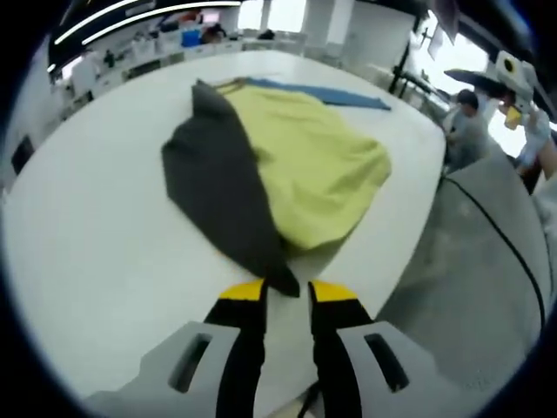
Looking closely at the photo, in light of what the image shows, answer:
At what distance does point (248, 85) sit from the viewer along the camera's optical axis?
0.385m

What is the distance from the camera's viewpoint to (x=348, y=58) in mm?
3413

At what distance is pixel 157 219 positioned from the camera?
0.513ft

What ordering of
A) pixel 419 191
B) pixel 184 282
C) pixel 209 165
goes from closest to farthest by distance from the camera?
pixel 184 282 < pixel 209 165 < pixel 419 191

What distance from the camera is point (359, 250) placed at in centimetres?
17.0

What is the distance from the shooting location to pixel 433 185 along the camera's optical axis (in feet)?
0.867

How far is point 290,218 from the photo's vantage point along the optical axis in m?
0.146

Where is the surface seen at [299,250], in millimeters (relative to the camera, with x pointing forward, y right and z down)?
(162, 12, 41)

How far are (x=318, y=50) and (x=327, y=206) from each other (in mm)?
3664

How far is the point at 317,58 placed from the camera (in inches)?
101.73

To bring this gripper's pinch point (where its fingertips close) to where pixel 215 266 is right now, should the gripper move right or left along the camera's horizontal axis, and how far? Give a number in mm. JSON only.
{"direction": "left", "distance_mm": 57}

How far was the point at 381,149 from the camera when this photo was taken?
0.801 ft

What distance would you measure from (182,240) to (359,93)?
2.084 feet

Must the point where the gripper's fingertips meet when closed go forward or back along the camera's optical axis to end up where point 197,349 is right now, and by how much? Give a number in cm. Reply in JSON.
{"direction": "back", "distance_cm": 7.8}

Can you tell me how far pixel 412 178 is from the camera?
261 mm

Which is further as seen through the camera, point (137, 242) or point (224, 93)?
point (224, 93)

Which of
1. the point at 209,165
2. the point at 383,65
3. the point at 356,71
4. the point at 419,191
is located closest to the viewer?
the point at 209,165

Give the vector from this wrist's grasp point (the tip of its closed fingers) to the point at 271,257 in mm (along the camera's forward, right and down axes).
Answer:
(9, -8, -11)

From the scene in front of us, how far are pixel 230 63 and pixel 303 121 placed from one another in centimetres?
61.1

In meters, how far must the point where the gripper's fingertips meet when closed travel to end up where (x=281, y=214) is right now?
0.048

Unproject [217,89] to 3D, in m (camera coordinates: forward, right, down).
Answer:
(0.361, -0.166, -0.278)

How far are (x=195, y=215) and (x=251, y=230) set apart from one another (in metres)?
0.064

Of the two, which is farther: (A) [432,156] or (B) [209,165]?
(A) [432,156]

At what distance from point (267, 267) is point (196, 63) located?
948 mm

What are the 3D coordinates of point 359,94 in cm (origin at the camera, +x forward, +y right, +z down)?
(49.3, 24.1, -36.0)

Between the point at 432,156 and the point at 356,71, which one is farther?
the point at 356,71

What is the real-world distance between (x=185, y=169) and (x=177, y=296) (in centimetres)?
14.1
